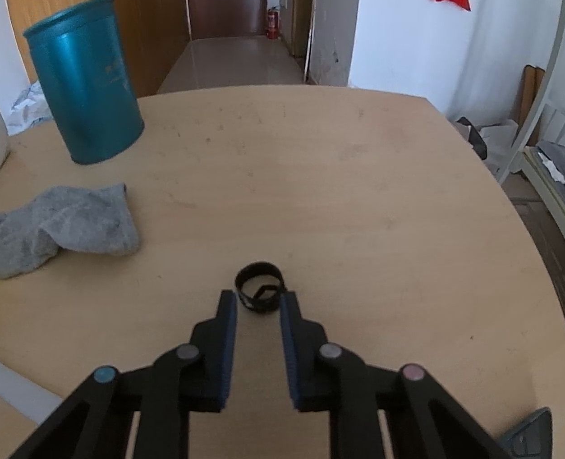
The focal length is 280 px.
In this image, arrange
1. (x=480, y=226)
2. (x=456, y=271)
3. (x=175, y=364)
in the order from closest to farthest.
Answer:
(x=175, y=364) < (x=456, y=271) < (x=480, y=226)

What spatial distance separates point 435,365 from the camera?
122 millimetres

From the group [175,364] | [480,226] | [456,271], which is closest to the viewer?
[175,364]

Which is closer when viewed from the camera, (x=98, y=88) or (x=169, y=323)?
(x=169, y=323)

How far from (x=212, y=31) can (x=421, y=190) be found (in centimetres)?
386.1

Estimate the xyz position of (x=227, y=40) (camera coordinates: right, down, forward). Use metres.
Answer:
(-0.646, -2.390, 2.853)

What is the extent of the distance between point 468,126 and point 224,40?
2.98 meters

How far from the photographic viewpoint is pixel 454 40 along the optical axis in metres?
1.03

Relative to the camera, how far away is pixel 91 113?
173 millimetres

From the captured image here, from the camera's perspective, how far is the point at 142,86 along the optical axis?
156.6 centimetres

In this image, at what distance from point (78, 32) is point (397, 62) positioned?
148.3 centimetres

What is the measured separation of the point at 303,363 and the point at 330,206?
5.00 inches

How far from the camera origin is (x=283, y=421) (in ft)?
0.34

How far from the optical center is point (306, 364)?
0.240 ft

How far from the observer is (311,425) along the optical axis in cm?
10.4

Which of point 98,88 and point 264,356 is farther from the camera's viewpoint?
point 98,88

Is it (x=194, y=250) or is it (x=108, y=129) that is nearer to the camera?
(x=194, y=250)

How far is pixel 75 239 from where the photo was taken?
0.12 meters

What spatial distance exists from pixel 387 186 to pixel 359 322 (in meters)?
0.11

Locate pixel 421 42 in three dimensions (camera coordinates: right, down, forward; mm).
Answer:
(750, -962, 1059)

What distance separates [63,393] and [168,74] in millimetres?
2694

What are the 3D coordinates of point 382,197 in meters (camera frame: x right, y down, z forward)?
(0.074, -0.023, 0.194)

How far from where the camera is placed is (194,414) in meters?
0.10
